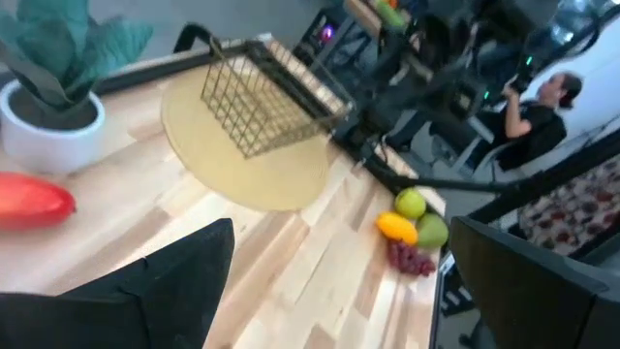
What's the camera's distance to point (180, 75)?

63.2 centimeters

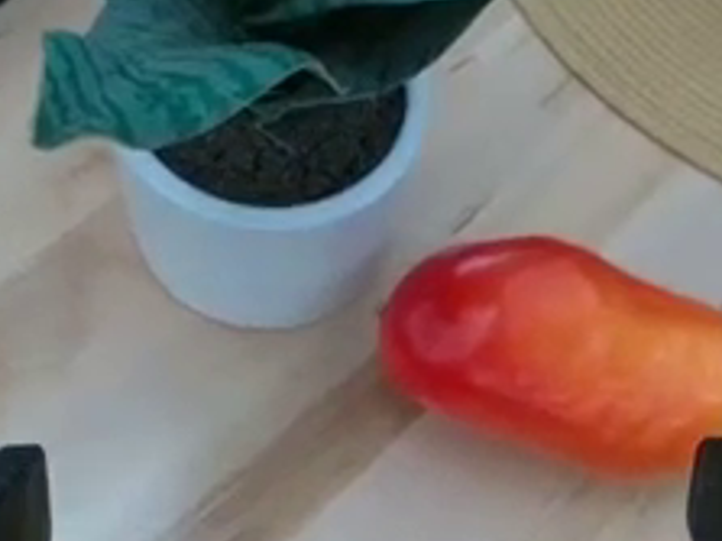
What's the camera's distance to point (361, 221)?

30.4 centimeters

